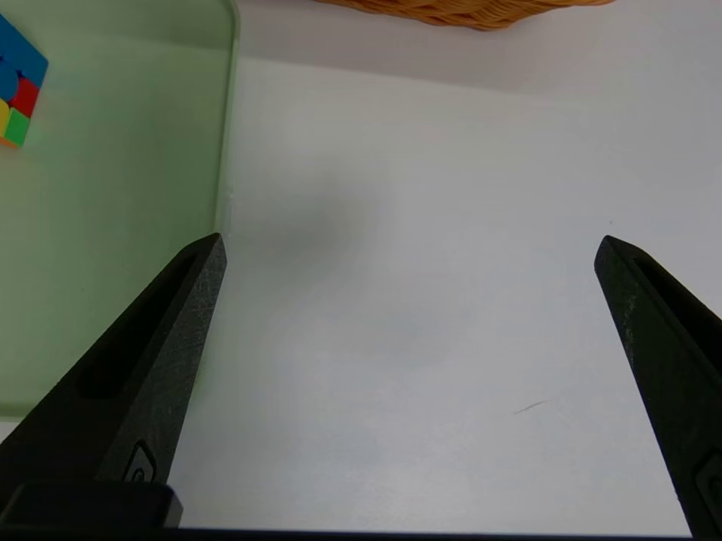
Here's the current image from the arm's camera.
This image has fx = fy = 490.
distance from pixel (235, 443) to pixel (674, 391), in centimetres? 24.6
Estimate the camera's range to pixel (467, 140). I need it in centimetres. 31.6
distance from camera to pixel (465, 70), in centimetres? 32.2
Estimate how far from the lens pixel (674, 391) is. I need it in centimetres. 8.5
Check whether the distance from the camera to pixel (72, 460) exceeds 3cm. Yes.
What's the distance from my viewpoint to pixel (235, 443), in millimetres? 280
